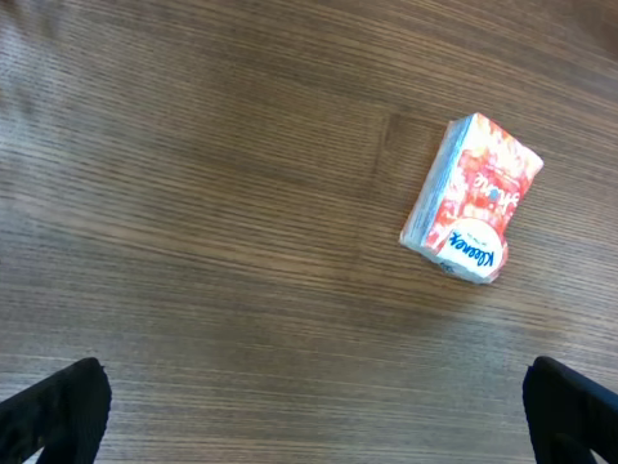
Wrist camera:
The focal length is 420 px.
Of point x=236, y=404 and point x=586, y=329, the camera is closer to point x=236, y=404.
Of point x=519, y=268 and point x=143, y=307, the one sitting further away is point x=519, y=268.
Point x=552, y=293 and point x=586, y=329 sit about 37 mm from each other.
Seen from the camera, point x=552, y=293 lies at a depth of 257 mm.
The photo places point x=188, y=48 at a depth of 203 mm.
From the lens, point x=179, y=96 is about 203 mm away.
